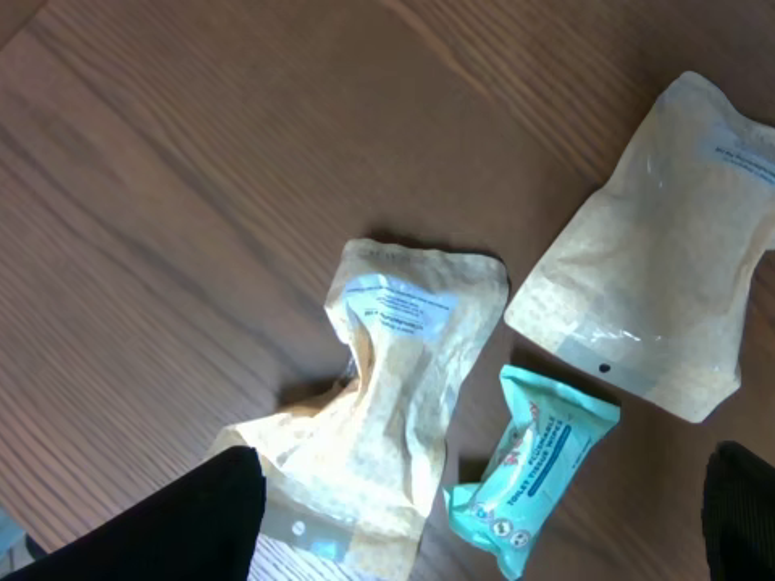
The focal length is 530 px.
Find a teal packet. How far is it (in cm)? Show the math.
Position in the image: (501, 509)
Opposite edges: (468, 541), (566, 385)
Apparent span = sqrt((566 - 468)**2 + (541 - 385)**2) = 184 px
Physical span ~ 11.9 cm
Distance from the camera = focal length * physical span / apparent span = 530 * 11.9 / 184 = 34.3 cm
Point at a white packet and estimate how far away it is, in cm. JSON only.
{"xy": [719, 194], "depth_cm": 32.7}
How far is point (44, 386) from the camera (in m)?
0.373
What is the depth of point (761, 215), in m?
0.318
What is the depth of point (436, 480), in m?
0.359
